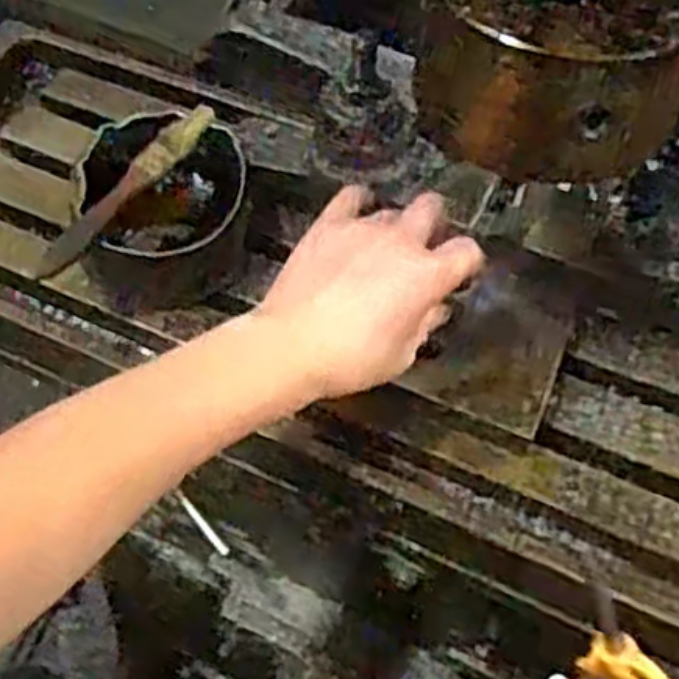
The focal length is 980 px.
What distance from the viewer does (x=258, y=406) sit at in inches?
16.34

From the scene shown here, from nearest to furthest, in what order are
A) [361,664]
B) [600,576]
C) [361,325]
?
[361,325] → [600,576] → [361,664]

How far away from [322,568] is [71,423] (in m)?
0.326

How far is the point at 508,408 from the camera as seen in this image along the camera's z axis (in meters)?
0.530

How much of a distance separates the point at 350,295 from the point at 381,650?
0.285 m

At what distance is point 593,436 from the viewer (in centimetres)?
54.2

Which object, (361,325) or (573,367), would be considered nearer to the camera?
(361,325)

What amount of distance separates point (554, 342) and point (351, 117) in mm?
164

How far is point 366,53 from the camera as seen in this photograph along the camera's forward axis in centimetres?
53.1

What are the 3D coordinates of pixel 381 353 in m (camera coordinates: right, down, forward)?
(0.018, 0.006, 0.463)

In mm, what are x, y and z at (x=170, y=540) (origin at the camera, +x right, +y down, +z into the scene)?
(-122, 145, 707)

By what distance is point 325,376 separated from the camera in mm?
444

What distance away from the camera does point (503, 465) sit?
0.531 m

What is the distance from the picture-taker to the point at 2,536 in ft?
1.005

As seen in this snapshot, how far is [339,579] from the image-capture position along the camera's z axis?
0.644 m

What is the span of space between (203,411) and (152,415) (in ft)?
0.096

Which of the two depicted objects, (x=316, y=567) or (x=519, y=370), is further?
(x=316, y=567)

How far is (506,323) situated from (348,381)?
13.3cm

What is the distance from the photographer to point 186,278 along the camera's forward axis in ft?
1.921

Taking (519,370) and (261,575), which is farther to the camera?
(261,575)

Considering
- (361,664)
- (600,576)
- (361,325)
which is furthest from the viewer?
(361,664)

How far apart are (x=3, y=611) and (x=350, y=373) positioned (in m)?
0.195

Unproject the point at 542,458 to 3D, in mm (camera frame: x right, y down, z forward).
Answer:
(103, 61, 534)
